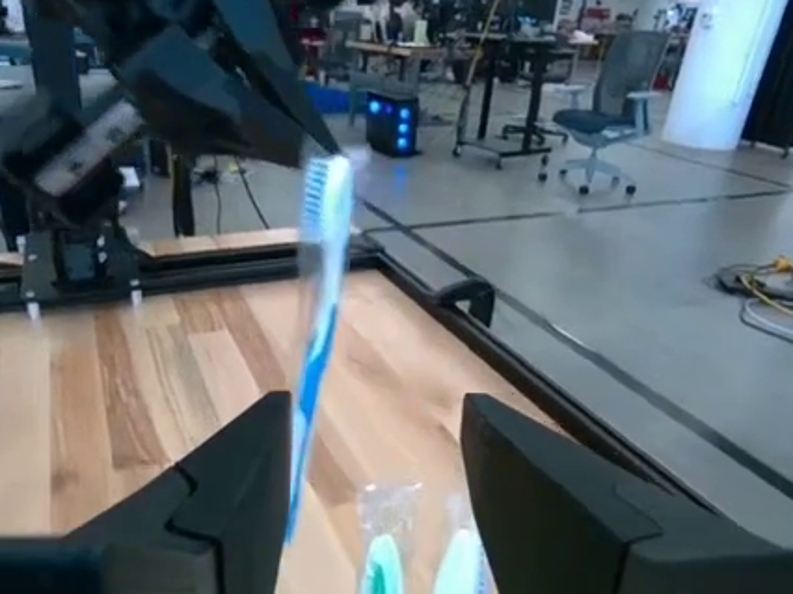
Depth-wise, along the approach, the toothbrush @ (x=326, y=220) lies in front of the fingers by 10 centimeters.
